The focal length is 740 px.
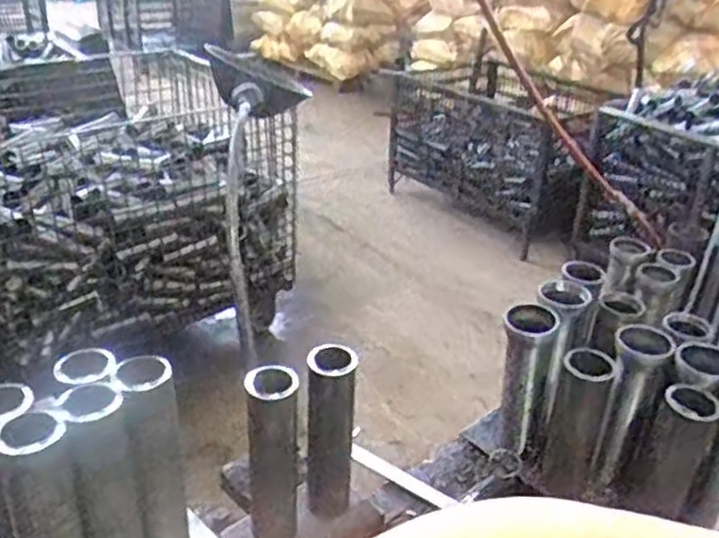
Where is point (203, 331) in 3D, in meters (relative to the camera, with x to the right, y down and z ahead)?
(-0.477, 0.192, 2.281)

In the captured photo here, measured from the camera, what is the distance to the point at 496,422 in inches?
34.51

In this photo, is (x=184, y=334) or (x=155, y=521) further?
(x=184, y=334)

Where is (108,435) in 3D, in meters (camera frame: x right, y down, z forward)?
(-0.179, 0.119, 0.532)

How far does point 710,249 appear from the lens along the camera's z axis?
1.05 meters

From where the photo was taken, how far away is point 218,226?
7.218 ft

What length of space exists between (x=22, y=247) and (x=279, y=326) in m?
0.91

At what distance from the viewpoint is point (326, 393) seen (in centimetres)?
69.1

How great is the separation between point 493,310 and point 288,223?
875 millimetres

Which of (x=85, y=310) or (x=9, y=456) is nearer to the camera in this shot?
(x=9, y=456)

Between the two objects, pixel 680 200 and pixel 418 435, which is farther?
pixel 680 200

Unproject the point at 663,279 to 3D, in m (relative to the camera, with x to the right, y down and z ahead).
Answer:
(0.379, 0.014, 0.929)

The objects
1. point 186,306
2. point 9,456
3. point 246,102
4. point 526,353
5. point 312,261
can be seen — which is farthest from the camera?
point 312,261

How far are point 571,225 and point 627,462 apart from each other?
81.14 inches

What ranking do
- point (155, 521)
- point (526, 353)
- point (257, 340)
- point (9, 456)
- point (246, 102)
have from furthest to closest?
point (257, 340), point (246, 102), point (526, 353), point (155, 521), point (9, 456)

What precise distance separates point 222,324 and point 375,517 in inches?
63.93

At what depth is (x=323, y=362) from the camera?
677 mm

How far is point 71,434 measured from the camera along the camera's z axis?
51.2 centimetres

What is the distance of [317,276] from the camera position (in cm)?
295.7

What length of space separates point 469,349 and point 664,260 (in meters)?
1.49

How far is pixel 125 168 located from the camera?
2006 millimetres

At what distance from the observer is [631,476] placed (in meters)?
0.80

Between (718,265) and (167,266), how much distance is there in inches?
59.35
